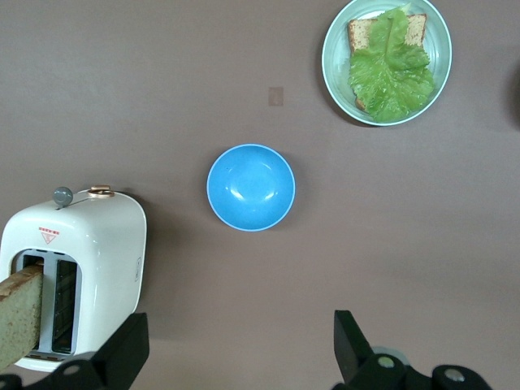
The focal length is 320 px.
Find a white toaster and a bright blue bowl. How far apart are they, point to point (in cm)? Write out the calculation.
White toaster: pixel (89, 241), depth ≈ 38.9 cm
Bright blue bowl: pixel (252, 186), depth ≈ 51.7 cm
Gap across the image ≈ 21.1 cm
Depth gap = 51.7 − 38.9 = 12.8 cm
Distance = √(gap across the image² + depth gap²) = √(21.1² + 12.8²) = 24.7 cm
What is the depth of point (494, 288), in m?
0.56
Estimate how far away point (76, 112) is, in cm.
51.7
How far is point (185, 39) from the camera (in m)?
0.50
